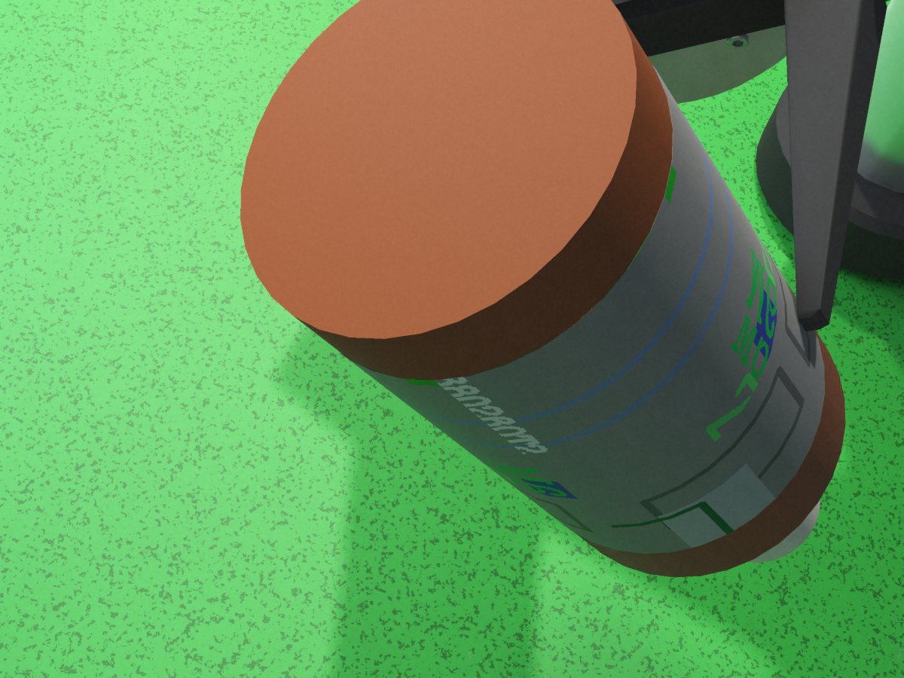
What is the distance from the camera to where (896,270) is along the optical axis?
0.593 metres

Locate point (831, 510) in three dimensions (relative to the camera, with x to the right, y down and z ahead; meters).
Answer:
(0.146, 0.066, 0.538)

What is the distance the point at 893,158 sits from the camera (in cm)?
57.0

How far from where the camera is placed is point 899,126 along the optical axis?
1.823 feet

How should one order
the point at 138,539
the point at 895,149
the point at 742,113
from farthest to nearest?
the point at 742,113, the point at 895,149, the point at 138,539

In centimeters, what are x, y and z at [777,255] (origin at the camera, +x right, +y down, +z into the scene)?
(14.0, -3.6, 60.1)

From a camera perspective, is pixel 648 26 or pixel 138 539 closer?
pixel 648 26

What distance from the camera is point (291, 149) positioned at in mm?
223

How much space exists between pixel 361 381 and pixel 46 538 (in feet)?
0.426

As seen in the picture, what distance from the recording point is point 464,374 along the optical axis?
20.7 cm

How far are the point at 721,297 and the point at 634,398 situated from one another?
0.072 feet

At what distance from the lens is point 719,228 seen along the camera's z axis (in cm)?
22.4

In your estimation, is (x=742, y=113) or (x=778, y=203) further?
(x=742, y=113)

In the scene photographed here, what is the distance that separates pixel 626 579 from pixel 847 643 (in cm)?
8.4

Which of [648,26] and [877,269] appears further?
[877,269]

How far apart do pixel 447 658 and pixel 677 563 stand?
0.215m

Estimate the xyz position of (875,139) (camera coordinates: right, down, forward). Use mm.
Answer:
(173, -81, 569)

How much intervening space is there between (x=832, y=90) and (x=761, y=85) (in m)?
0.390

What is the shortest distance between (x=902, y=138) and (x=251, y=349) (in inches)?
10.74

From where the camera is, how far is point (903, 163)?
1.868 ft

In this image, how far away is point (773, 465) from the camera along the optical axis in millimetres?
264

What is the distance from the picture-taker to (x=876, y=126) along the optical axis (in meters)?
0.565

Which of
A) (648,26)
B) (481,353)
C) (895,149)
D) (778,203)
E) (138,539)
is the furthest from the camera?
(778,203)
